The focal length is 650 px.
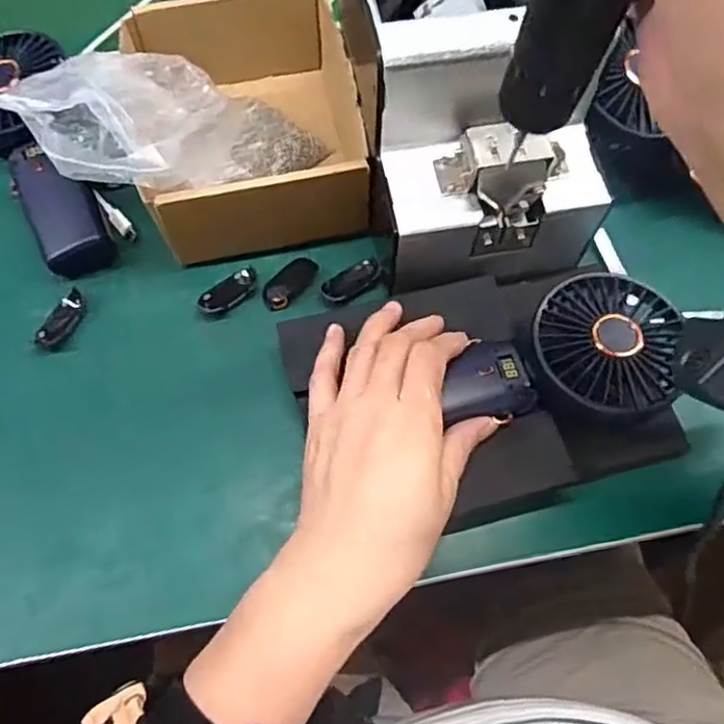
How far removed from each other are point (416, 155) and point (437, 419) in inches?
6.17

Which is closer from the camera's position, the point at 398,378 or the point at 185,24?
the point at 398,378

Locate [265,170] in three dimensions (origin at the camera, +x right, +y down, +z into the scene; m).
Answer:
(-0.066, -0.132, 0.448)

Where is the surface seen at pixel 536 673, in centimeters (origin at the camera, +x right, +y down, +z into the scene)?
(14.1, 25.2, 52.6)

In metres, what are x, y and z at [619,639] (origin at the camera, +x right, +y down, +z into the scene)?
(0.211, 0.228, 0.534)

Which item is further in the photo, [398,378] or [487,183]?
[487,183]

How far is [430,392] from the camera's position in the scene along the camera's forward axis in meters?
0.32

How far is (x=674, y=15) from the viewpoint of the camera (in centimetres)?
19.1

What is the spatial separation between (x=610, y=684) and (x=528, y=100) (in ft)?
1.50

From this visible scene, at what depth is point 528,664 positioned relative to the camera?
53.1cm

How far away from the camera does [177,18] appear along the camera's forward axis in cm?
44.0

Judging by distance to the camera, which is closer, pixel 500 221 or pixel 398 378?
pixel 398 378

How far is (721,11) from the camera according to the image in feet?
0.60

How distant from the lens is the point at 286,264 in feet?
1.42

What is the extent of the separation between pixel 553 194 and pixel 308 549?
0.23 metres

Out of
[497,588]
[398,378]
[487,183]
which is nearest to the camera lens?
[398,378]

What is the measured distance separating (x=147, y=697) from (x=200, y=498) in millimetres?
118

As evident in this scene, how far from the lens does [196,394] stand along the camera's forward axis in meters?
0.40

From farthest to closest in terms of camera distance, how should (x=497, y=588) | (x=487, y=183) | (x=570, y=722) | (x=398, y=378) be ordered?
(x=497, y=588) > (x=570, y=722) > (x=487, y=183) > (x=398, y=378)

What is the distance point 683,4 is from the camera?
0.614ft

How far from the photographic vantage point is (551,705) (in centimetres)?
42.9

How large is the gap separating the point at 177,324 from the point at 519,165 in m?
0.23

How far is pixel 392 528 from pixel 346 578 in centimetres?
3.0
